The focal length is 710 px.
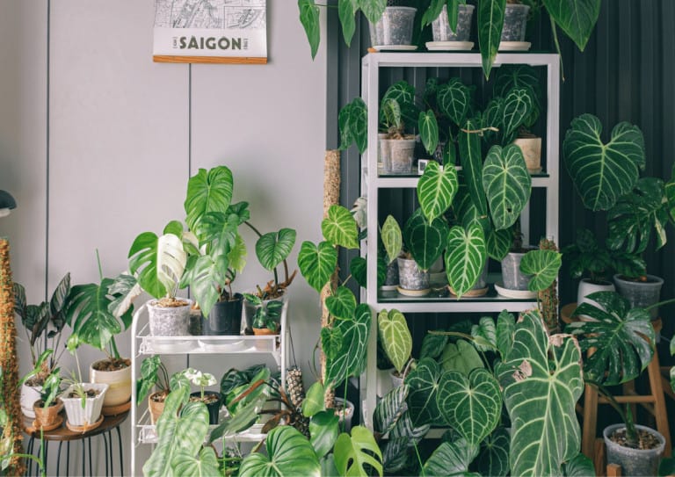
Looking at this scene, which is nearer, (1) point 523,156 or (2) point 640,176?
(1) point 523,156

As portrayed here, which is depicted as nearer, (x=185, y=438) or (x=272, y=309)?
(x=185, y=438)

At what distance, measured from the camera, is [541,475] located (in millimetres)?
1834

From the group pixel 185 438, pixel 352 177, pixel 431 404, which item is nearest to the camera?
pixel 185 438

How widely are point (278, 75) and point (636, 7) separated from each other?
151 centimetres

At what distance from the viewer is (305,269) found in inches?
103

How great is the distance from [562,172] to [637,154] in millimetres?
596

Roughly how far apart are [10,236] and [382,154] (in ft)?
5.15

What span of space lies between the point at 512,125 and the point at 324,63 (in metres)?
0.84

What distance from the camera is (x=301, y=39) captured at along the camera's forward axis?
292cm

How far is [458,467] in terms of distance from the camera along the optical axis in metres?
2.29

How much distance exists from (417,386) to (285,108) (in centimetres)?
126

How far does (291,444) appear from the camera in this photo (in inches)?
79.7

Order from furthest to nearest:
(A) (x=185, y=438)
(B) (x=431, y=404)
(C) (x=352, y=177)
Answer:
(C) (x=352, y=177) → (B) (x=431, y=404) → (A) (x=185, y=438)

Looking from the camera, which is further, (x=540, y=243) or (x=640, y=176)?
(x=640, y=176)

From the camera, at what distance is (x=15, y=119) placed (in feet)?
9.45

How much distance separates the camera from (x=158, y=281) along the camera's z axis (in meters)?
2.53

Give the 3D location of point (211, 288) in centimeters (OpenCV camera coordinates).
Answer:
(-43, 17, 244)

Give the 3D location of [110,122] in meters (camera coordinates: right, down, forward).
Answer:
(-0.94, -0.48, 2.92)

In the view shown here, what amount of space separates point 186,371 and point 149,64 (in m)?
1.26

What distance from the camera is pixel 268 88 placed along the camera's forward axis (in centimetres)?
294

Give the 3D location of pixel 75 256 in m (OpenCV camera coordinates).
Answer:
(-1.09, 0.08, 2.95)

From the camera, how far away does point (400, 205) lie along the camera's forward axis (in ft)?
9.84
